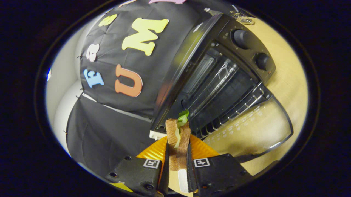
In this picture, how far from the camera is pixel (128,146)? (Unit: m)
0.644 m
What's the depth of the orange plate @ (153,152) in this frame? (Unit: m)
0.086 m
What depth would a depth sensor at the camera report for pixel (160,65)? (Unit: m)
0.548 m
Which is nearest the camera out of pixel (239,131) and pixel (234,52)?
Pixel (234,52)
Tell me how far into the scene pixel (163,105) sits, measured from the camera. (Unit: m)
0.163 m
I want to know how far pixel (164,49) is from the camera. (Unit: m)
0.468 m
